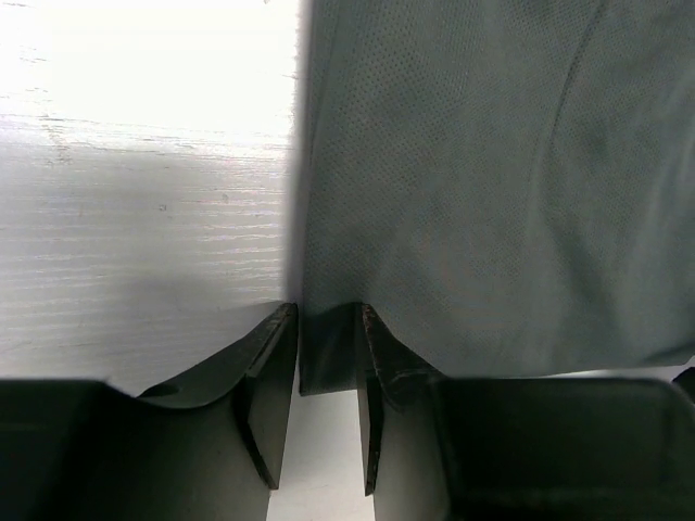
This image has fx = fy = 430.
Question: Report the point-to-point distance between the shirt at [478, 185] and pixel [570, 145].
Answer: about 45 millimeters

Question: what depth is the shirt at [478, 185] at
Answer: about 157 millimeters

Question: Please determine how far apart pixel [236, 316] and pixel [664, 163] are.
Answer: about 191 millimeters

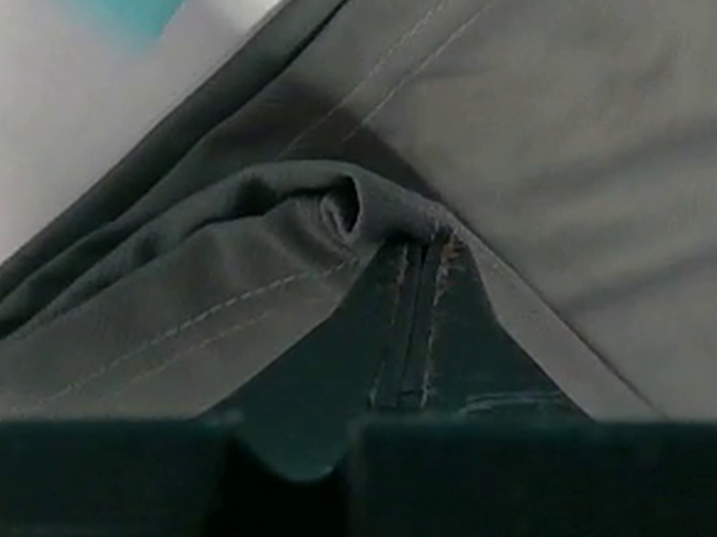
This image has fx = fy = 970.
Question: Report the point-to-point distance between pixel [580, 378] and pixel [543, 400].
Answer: about 144 millimeters

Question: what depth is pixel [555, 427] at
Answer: about 35 millimeters

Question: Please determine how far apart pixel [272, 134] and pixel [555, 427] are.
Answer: about 154 millimeters

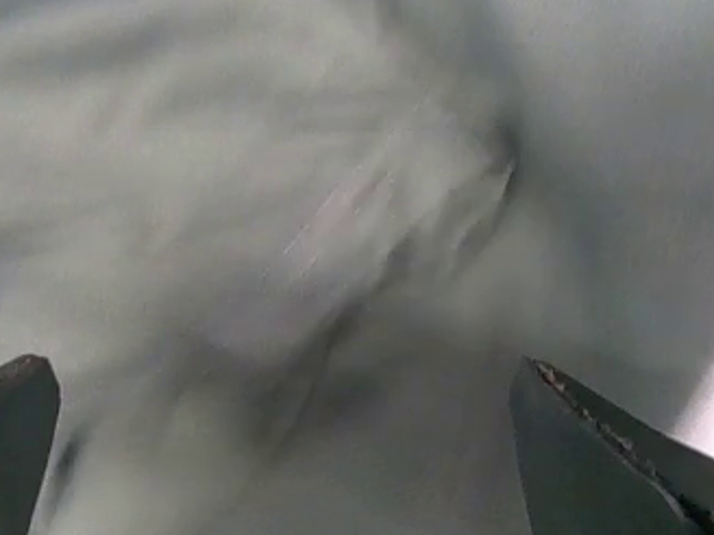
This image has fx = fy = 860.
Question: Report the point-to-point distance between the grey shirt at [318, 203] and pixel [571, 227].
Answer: about 56 millimeters

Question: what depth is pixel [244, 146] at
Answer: about 198 millimeters

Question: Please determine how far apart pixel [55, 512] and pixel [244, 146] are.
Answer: about 118 millimeters

